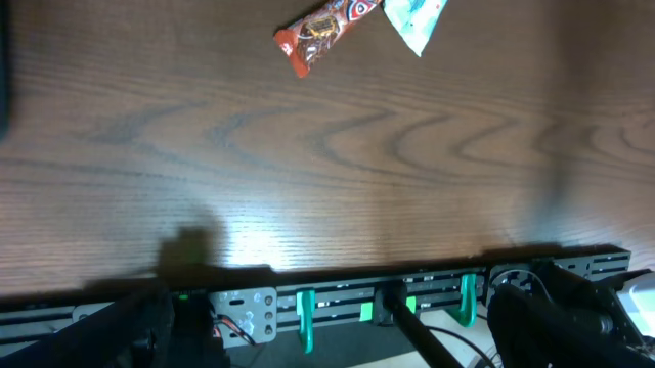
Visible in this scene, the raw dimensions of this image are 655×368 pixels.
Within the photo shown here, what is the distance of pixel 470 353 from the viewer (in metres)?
0.512

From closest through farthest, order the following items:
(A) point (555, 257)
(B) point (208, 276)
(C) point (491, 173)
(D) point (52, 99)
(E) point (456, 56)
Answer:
(D) point (52, 99)
(B) point (208, 276)
(E) point (456, 56)
(C) point (491, 173)
(A) point (555, 257)

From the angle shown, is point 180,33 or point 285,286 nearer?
point 180,33

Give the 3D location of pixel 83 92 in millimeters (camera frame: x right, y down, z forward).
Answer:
(-237, -89, 316)

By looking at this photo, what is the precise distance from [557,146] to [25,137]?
654 mm

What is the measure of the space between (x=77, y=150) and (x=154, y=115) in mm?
80

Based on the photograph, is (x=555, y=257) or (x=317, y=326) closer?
(x=317, y=326)

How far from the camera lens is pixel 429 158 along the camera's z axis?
435 millimetres

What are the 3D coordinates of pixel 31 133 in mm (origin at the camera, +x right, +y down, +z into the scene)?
(-282, -49, 310)

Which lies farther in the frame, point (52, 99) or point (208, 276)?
point (208, 276)

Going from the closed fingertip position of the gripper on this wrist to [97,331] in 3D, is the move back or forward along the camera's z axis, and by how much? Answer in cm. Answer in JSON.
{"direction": "back", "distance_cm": 2.8}

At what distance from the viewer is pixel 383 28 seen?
0.387 m

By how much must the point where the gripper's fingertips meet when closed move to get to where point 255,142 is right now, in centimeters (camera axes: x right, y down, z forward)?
(-8.2, -8.1, 27.5)

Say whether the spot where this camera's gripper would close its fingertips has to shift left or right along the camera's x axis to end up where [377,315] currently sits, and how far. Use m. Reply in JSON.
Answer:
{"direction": "right", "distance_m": 0.062}

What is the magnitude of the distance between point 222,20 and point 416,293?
0.400 meters

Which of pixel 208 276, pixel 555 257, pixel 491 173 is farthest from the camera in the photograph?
pixel 555 257

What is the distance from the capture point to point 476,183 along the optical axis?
46.3cm

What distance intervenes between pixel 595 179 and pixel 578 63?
0.610ft

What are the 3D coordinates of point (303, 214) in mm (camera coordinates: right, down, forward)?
(-32, 35, 400)

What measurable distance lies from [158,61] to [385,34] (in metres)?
0.250

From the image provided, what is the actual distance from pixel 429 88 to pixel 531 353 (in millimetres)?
381

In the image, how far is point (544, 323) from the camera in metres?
0.073

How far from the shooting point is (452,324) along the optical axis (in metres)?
0.493

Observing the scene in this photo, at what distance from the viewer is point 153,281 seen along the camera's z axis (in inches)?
14.36

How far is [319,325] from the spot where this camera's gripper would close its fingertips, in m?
0.347

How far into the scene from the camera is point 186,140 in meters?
0.349

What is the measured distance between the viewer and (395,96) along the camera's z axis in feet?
1.333
